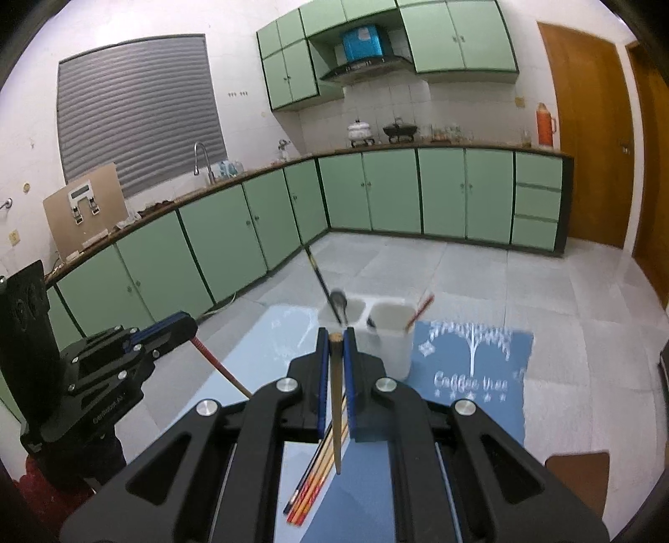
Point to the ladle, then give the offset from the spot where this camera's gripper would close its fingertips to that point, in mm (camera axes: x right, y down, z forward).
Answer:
(339, 298), offset (6, 6, 295)

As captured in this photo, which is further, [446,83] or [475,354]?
[446,83]

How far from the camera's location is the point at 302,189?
2106 millimetres

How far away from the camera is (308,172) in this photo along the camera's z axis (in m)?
2.142

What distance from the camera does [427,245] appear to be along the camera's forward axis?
1.904 meters

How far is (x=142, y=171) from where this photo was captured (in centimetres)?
139.5

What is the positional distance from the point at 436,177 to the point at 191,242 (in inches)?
68.02

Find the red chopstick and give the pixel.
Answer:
[420, 313]

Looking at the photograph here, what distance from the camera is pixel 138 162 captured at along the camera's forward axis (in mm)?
1345

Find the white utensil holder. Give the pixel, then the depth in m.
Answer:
(391, 347), 0.355 m

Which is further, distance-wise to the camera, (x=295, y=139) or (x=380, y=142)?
(x=295, y=139)

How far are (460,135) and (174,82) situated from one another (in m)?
2.317

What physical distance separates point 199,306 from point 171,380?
53.2 cm

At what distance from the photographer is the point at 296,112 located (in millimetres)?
2522

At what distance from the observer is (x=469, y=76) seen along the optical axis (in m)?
1.324

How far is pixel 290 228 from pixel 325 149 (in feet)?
3.956

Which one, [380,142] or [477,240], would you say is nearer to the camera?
[477,240]

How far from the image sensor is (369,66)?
151.4cm

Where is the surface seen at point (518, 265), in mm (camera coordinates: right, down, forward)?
(1263, -51, 1437)

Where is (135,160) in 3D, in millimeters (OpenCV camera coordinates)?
(-1470, -827, 1321)

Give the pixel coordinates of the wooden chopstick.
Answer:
(335, 401)

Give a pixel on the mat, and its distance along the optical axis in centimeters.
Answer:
(473, 376), 36.5 centimeters
